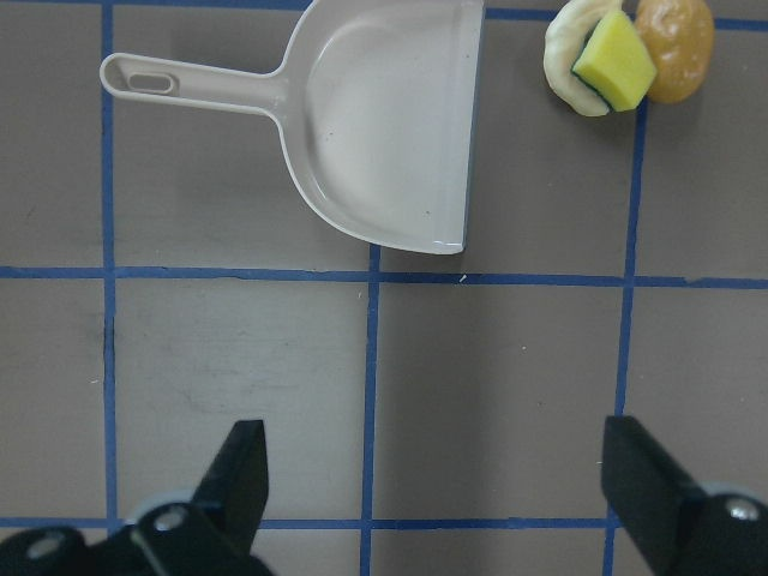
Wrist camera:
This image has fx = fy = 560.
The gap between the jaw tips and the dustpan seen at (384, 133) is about 38 cm.
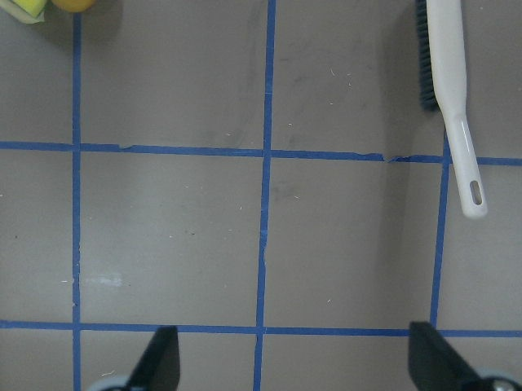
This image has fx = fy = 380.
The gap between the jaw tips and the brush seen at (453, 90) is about 39 cm.
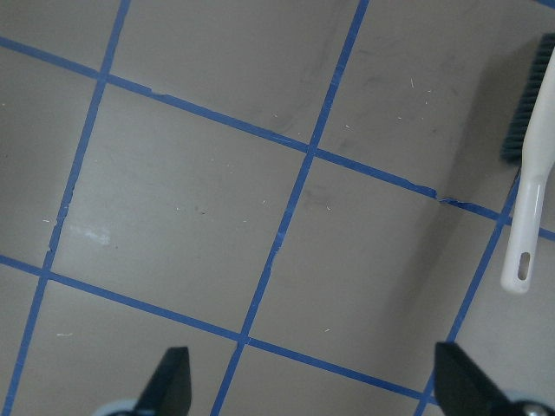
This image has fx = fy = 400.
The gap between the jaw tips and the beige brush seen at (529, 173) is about 35 cm.
